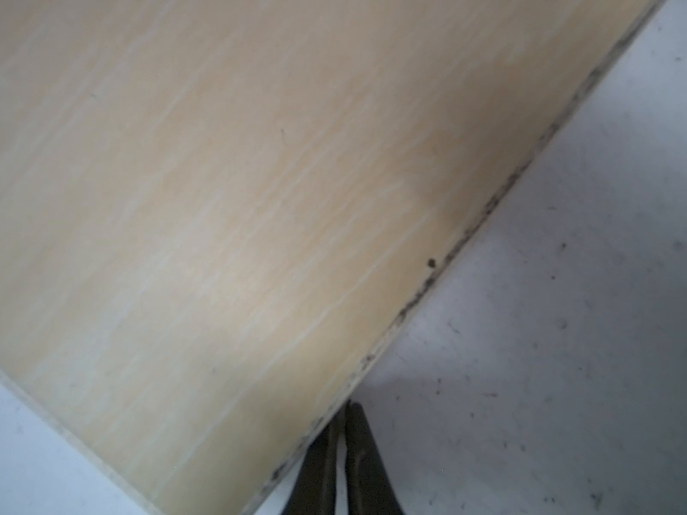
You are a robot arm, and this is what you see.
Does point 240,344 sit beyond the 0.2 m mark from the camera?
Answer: no
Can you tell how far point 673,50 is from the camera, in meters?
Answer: about 0.098 m
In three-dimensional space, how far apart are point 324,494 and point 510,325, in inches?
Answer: about 2.9 in
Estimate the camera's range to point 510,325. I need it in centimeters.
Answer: about 9.7 cm
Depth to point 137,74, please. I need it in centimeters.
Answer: about 9.0 cm
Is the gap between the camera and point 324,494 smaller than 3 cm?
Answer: no
